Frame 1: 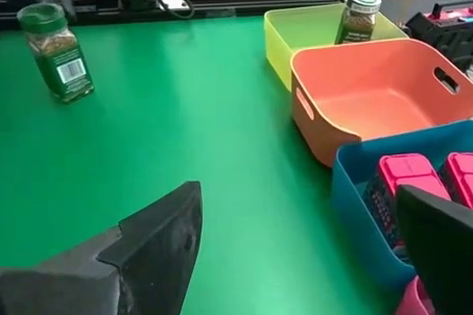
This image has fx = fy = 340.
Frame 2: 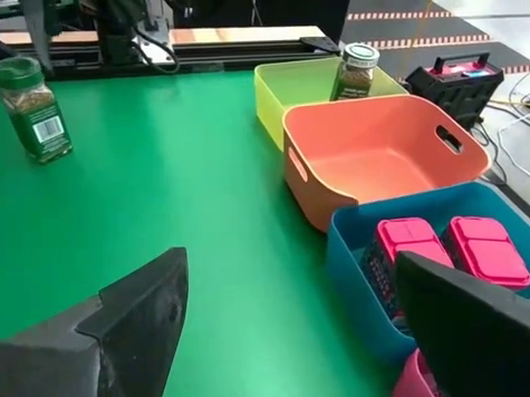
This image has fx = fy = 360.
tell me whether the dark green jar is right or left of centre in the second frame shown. left
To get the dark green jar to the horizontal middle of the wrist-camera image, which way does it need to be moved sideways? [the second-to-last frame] right
